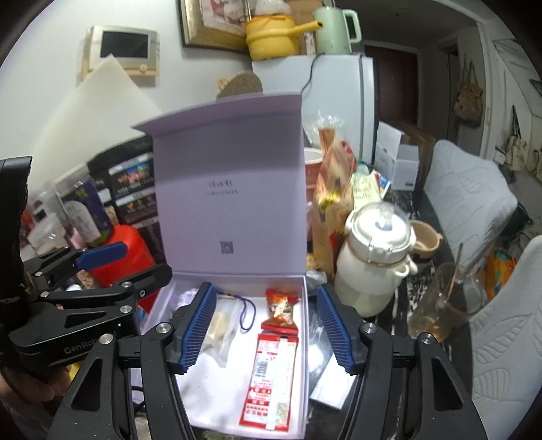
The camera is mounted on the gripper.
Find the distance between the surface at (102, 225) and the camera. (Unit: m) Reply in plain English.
It's roughly 0.225 m from the lens.
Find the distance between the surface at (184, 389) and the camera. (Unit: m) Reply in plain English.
It's roughly 0.207 m from the lens.
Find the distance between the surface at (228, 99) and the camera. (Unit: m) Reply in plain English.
It's roughly 0.197 m from the lens.
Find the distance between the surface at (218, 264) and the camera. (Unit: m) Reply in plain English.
It's roughly 0.299 m from the lens.
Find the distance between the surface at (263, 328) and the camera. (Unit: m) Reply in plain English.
It's roughly 0.265 m from the lens.
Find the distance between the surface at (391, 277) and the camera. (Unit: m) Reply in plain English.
It's roughly 0.208 m from the lens.
